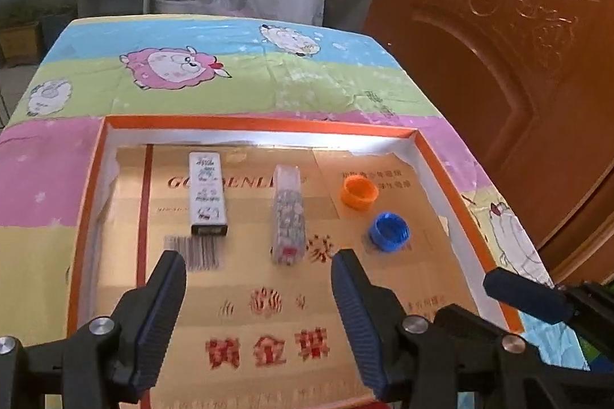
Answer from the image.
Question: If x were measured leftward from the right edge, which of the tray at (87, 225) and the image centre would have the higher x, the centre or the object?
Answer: The object

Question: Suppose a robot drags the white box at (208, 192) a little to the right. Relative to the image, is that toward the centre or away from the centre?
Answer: Toward the centre

